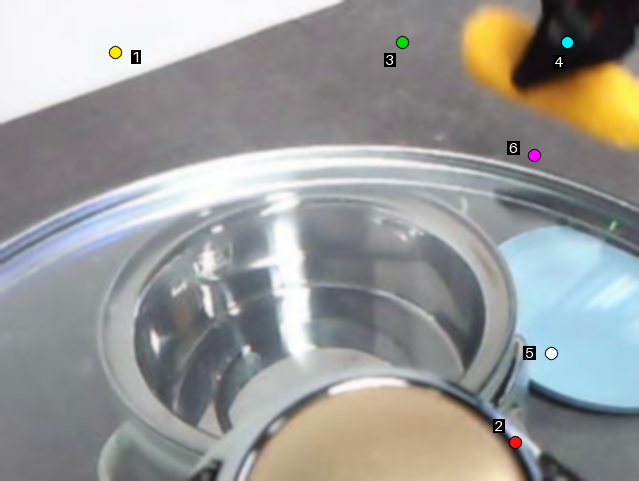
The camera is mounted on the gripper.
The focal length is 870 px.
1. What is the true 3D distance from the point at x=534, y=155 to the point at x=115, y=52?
44.7 centimeters.
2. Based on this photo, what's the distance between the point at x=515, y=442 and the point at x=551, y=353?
52.9 centimeters.
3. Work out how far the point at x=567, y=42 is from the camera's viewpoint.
45.5 centimeters.
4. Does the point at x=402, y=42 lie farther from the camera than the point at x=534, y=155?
Yep.
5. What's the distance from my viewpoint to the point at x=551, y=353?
61.2 centimeters.
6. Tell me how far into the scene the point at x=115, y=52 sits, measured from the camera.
93.9 centimeters.
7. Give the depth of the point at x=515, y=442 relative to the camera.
10.5 centimeters.
